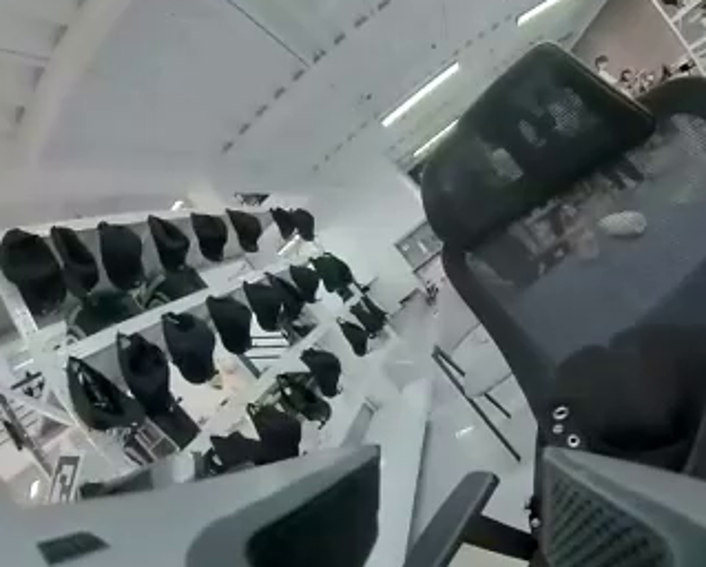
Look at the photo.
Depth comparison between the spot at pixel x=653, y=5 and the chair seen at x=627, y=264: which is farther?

The spot at pixel x=653, y=5

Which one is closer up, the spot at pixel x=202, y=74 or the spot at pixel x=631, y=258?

The spot at pixel x=631, y=258

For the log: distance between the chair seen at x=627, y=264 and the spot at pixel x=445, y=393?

2.35 metres

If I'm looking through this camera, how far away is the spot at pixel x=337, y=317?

2.11 metres

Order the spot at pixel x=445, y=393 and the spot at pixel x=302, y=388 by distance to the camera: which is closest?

The spot at pixel x=302, y=388

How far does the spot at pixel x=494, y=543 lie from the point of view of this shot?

0.49 metres

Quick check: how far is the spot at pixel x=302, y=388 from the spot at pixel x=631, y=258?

1.36 metres

